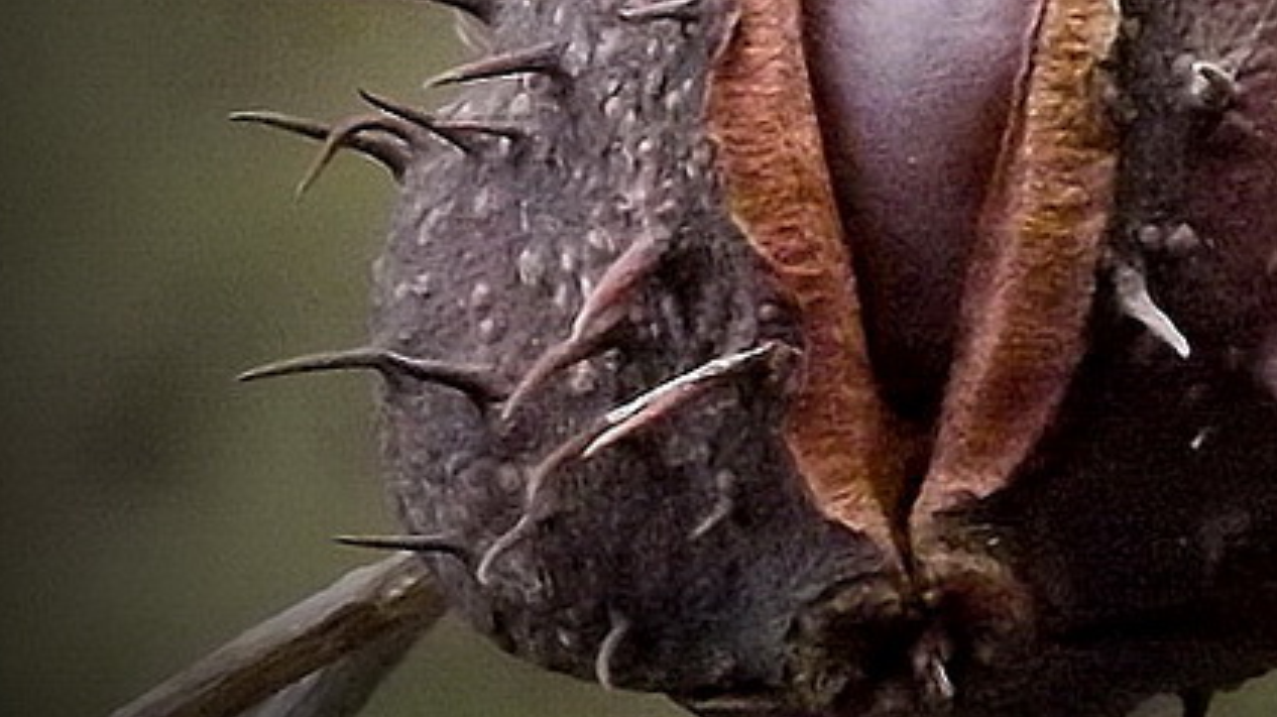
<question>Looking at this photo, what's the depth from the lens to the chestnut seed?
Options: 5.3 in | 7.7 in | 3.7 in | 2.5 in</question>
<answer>5.3 in</answer>
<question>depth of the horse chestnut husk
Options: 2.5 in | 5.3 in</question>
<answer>5.3 in</answer>
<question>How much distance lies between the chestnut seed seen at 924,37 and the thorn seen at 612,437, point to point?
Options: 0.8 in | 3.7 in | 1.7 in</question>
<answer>0.8 in</answer>
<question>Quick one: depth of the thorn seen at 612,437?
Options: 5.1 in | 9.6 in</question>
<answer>5.1 in</answer>
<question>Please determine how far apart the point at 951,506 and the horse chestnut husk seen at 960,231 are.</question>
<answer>0.4 in</answer>
